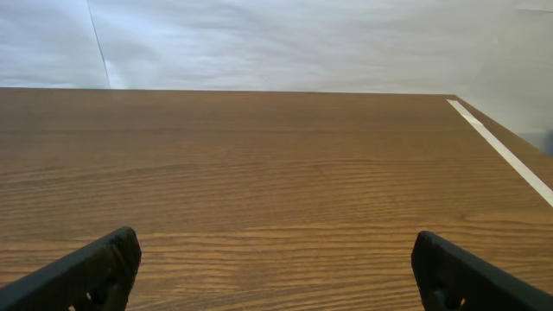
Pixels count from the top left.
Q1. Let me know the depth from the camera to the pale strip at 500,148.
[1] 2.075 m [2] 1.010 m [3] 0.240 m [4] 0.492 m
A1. 4

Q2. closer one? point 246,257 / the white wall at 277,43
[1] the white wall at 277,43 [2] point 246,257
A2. 2

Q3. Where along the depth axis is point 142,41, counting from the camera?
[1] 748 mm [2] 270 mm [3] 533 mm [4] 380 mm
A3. 3

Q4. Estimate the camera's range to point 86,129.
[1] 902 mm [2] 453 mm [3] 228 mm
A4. 2

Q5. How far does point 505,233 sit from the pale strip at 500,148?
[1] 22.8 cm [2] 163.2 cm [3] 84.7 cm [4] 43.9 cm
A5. 1

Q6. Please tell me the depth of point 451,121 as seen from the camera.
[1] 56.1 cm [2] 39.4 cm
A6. 1

